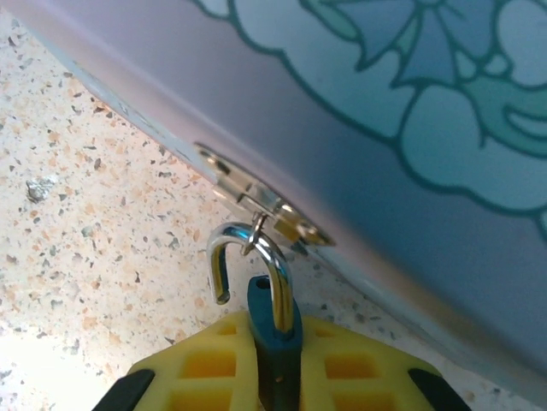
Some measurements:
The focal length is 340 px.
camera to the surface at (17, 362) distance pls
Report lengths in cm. about 9.8 centimetres
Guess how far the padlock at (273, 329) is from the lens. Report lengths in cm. about 7.8 centimetres
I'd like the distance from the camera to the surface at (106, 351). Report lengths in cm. about 10.0 centimetres
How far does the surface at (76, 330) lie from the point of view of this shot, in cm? about 10.1 centimetres
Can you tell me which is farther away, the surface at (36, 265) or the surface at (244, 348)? the surface at (36, 265)
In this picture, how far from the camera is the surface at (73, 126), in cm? about 11.0 centimetres
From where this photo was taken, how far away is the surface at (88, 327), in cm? about 10.1 centimetres
